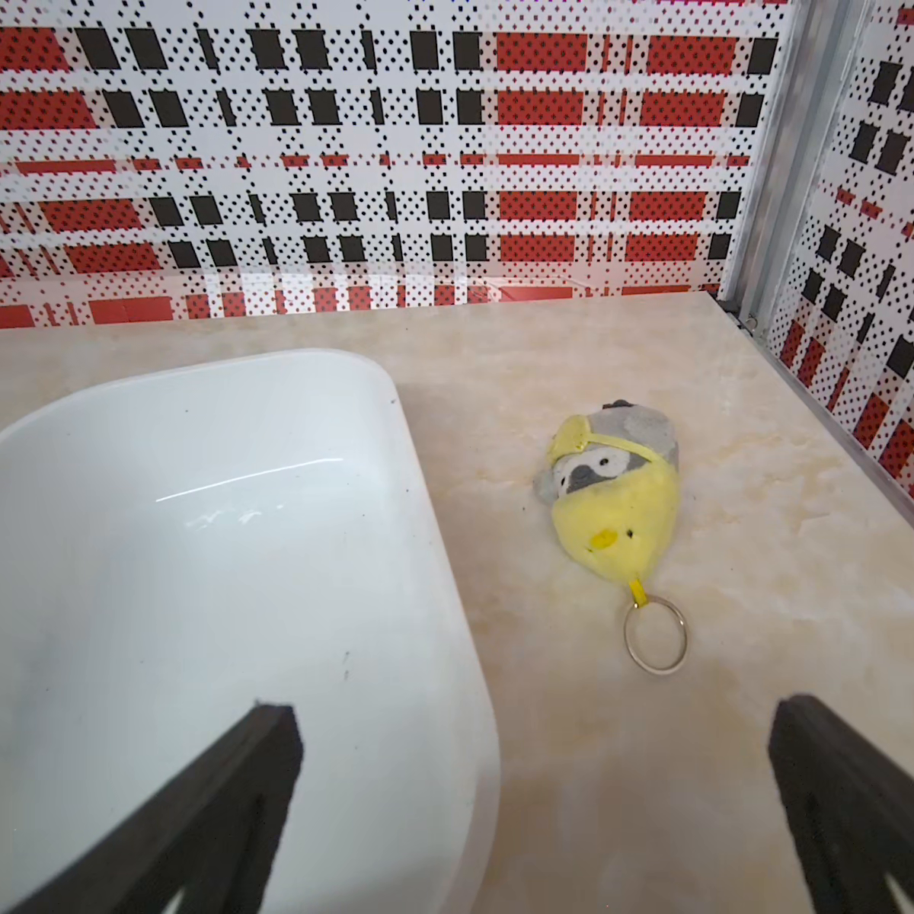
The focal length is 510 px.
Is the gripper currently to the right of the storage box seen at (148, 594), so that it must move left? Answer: Yes.
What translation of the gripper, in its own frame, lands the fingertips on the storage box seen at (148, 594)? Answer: Left 0.176 m / down 0.073 m / forward 0.119 m.
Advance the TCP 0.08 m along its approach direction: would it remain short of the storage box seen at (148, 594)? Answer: Yes.
